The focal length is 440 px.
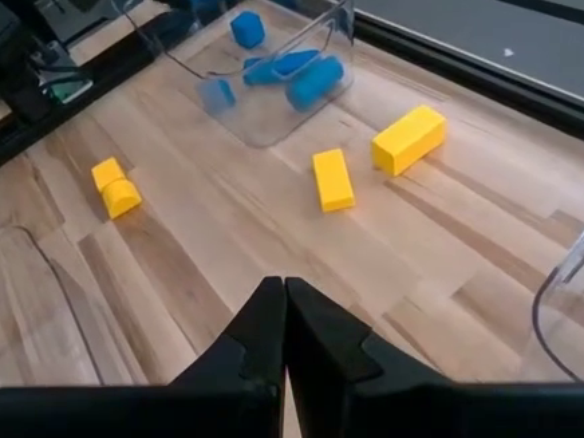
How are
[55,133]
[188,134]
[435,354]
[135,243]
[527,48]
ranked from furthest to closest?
[527,48]
[55,133]
[188,134]
[135,243]
[435,354]

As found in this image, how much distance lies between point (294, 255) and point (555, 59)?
1.669 meters

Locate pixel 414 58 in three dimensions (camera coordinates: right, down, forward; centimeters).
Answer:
(13.2, -17.5, 48.9)

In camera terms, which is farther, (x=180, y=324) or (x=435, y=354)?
(x=180, y=324)

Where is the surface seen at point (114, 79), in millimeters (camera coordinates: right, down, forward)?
(-255, -200, 601)

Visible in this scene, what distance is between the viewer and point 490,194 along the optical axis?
38.1cm

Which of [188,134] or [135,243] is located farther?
[188,134]

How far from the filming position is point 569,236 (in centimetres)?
34.7

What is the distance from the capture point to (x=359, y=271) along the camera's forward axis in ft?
1.196

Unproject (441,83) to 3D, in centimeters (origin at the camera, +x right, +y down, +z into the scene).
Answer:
(15.2, -13.9, 46.6)

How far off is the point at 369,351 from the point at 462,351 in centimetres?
27.7

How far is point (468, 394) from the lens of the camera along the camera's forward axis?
1.45 inches

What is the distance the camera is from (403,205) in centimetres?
39.2

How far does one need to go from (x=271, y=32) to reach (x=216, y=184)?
0.858ft

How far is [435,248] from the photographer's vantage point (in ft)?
1.192

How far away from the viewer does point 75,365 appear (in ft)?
1.198

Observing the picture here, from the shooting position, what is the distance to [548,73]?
5.274ft

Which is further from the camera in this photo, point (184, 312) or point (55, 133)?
point (55, 133)

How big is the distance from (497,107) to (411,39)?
129mm

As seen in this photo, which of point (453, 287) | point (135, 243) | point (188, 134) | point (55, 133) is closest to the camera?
point (453, 287)

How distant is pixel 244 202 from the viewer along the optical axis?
16.96 inches

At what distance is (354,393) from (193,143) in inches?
18.48

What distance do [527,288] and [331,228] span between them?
0.506 ft
